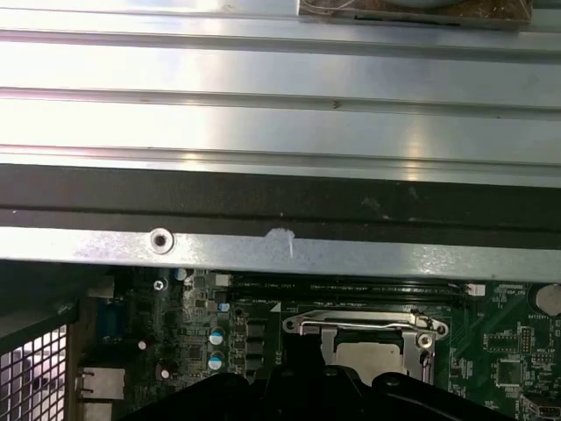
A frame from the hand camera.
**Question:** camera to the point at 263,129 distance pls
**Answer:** 24.5cm

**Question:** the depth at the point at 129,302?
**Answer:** 21.4cm

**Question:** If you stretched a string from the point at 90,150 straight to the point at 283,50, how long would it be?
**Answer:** 15.3cm

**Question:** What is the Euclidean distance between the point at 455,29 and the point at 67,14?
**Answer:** 27.2cm

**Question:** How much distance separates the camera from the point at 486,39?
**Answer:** 24.3cm

